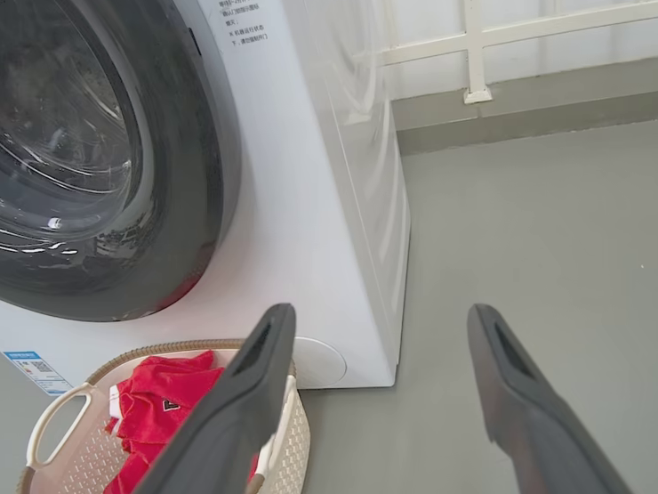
> need distance point (173, 274) to point (283, 149)
Report lengths in m. Reply in plain English.
Straight-line distance, point (173, 274) to point (283, 149): 0.174 metres.
> Estimate, in the real 3D scene, the distance from point (209, 332) to the railing near (472, 32). Report lengths in m. Reply in plain English.
Point (209, 332) and the railing near (472, 32) are 1.016 metres apart.
> What is the distance between the camera and point (173, 274) in m? Reply in plain English.
Seen from the camera, point (173, 274) lies at a depth of 0.457 metres.
> the depth at point (283, 149) in m? Reply in plain English.
The scene depth at point (283, 149) is 0.396 metres.
> Checking: how far is the railing near (472, 32) from my camera right now in m? Reply in plain English.
The camera's distance to the railing near (472, 32) comes out to 1.138 metres.
> Need depth of point (589, 13) from the camera. Report lengths in m. Reply in plain English.
Point (589, 13) sits 1.089 metres from the camera.
> Point (209, 332) is it farther from camera than point (438, 326)?
No.
> Can you tell how far point (437, 94) is from the camera in m? Reply in plain English.
Point (437, 94) appears at a camera distance of 1.348 metres.
